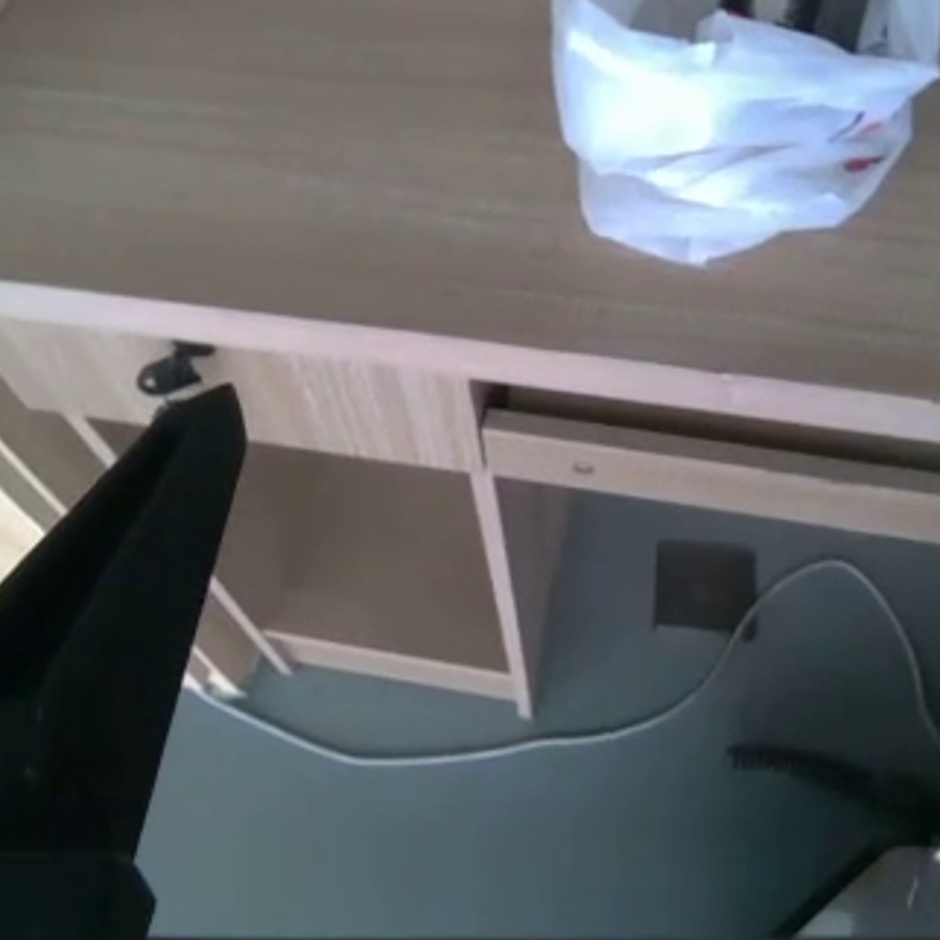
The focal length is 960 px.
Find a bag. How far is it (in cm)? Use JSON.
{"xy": [734, 124], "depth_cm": 36.0}
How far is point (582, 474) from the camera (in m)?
0.487
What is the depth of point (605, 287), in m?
0.399
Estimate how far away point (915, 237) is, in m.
0.406
